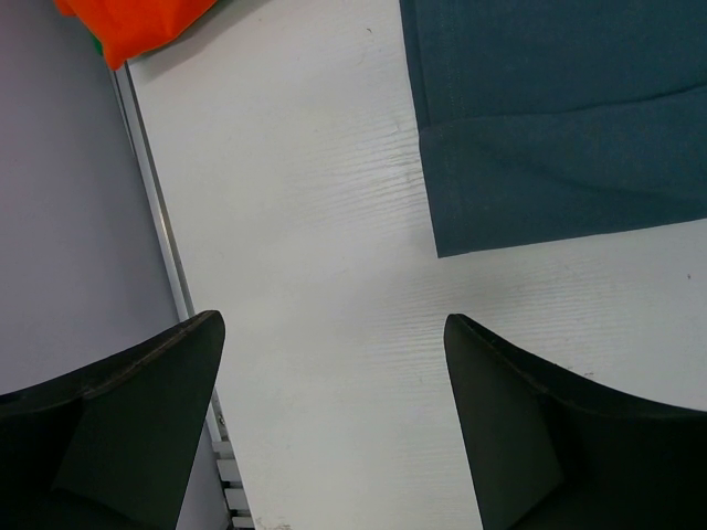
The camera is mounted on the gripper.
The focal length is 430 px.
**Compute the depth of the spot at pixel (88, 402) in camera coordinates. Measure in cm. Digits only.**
7.5

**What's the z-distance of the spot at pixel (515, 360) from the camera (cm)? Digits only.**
9.9

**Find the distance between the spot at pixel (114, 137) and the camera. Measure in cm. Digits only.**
36.7

